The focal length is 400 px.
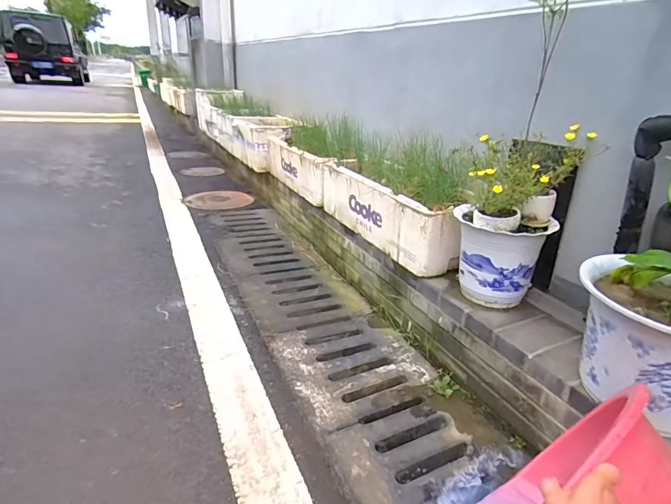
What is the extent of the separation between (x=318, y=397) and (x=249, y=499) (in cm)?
34.6

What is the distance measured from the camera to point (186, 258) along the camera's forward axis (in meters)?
2.042

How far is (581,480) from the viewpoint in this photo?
0.431 m

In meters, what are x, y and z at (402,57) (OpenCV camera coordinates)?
(0.327, -0.930, 1.903)

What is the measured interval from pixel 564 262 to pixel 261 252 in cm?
140.9

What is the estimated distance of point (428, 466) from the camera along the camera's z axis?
1015mm

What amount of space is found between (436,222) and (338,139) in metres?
1.080

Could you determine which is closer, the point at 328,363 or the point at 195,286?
the point at 328,363

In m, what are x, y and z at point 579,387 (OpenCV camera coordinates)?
(0.571, 0.318, 0.896)

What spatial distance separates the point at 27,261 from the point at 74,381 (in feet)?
3.560

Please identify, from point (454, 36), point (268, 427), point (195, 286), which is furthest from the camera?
point (195, 286)

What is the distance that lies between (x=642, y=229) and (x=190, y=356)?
54.13 inches

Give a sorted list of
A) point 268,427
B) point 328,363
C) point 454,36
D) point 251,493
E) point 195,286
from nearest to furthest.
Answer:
point 251,493, point 268,427, point 328,363, point 454,36, point 195,286

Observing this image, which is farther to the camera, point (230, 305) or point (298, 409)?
point (230, 305)

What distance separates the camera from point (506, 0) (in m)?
1.220

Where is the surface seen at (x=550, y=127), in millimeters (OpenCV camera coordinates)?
(654, -376, 1168)

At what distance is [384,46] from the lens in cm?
205.7

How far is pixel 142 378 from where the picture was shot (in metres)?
1.283

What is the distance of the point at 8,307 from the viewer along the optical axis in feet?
5.698

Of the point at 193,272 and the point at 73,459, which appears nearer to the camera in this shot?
the point at 73,459

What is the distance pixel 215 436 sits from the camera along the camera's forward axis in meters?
1.080

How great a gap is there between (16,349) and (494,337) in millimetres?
1576

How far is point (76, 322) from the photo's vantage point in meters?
1.598
